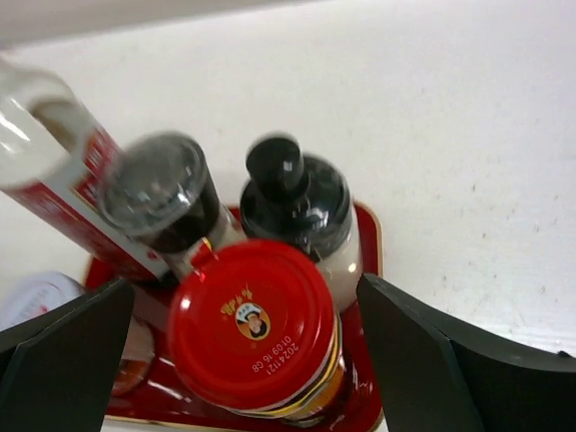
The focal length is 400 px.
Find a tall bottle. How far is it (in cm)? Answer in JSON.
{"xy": [25, 134], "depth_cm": 18.4}
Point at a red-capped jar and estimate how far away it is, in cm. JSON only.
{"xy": [256, 340], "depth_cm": 14.3}
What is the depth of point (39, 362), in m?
0.086
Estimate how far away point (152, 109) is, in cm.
44.4
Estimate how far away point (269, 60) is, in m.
0.431
